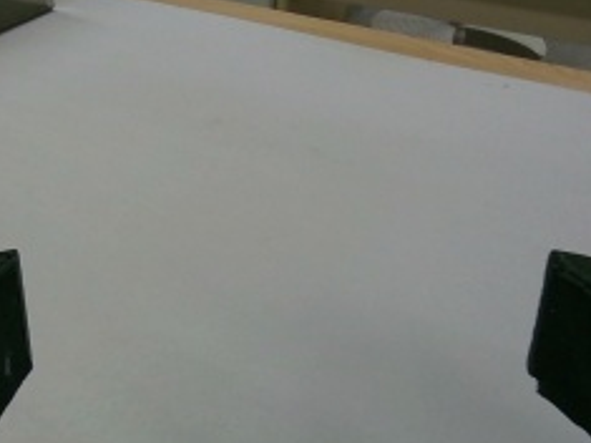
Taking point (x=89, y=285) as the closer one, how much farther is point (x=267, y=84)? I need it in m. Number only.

0.142

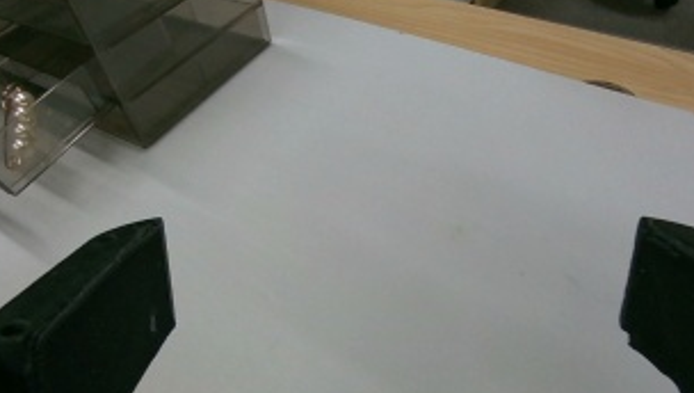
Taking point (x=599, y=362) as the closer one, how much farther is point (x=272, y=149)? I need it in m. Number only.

0.105

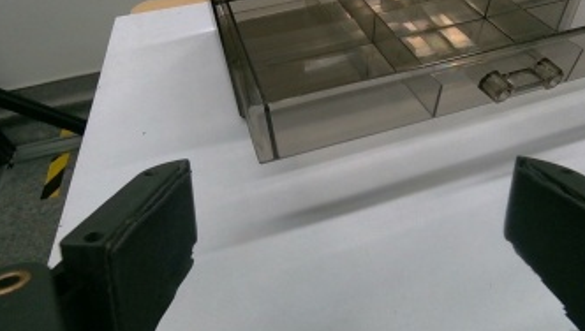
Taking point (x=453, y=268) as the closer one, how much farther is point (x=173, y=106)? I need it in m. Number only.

0.100

